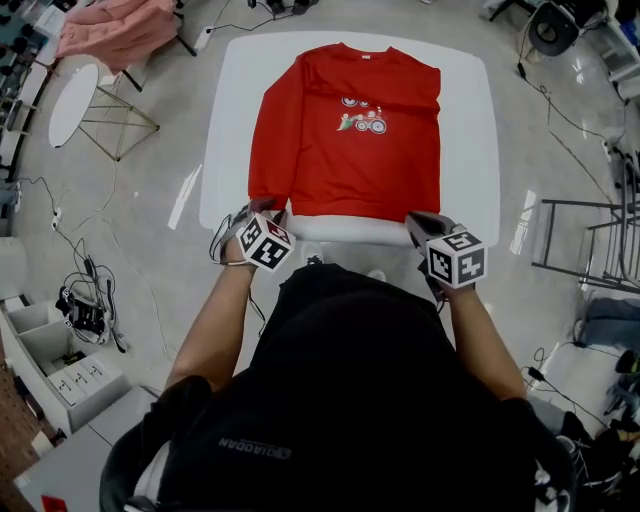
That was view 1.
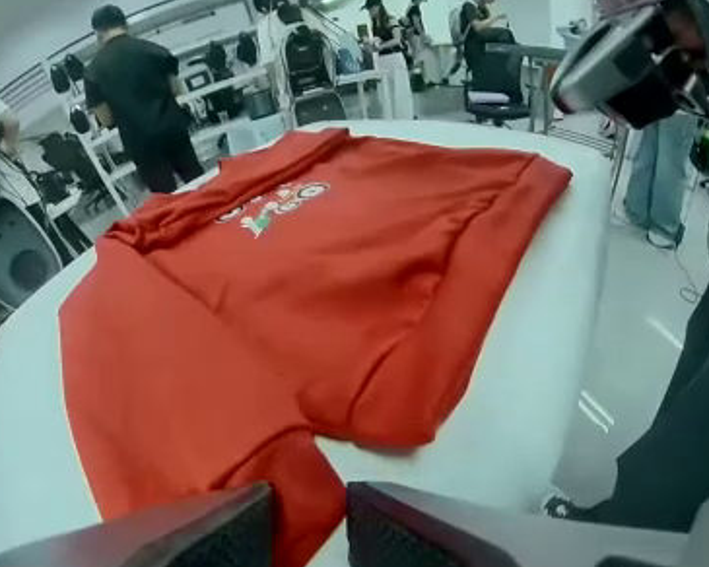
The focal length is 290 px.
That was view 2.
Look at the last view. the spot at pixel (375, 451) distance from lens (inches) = 4.6
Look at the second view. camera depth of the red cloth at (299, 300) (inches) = 7.1
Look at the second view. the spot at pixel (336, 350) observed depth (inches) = 5.7
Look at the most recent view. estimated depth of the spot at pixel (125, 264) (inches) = 8.9
